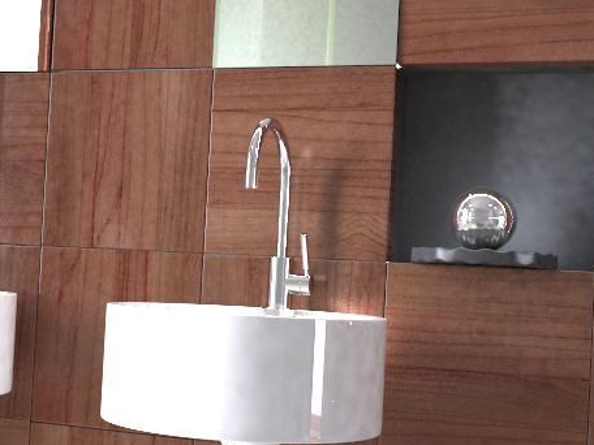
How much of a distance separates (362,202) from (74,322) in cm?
56

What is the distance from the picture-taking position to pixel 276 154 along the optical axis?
76.4 inches

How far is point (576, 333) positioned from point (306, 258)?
1.39ft

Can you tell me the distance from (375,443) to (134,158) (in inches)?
25.2

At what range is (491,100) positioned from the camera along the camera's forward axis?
196 centimetres

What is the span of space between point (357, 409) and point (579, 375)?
1.29ft

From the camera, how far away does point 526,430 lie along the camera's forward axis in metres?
1.80

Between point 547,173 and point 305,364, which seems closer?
point 305,364

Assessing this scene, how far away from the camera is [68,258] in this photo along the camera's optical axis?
2.04 meters

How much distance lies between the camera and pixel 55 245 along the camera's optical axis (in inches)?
80.6

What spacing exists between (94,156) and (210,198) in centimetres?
24

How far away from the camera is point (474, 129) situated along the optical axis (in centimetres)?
197

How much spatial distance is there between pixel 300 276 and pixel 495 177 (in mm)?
372

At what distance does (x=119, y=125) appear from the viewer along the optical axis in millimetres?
2026

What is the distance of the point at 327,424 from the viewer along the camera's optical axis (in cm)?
155

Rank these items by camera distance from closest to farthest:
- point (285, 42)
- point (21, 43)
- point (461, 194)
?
point (461, 194) → point (285, 42) → point (21, 43)

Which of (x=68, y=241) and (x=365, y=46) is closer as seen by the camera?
(x=365, y=46)

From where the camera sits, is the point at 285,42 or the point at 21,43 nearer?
the point at 285,42

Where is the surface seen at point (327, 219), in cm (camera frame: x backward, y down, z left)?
(-191, -1, -5)

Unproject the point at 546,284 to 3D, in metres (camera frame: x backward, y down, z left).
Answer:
(-1.80, 0.09, -0.38)

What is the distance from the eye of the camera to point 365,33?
1905mm

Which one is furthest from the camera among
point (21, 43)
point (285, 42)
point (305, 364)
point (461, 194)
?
point (21, 43)

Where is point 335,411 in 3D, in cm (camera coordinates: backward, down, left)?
(-155, 25, -5)
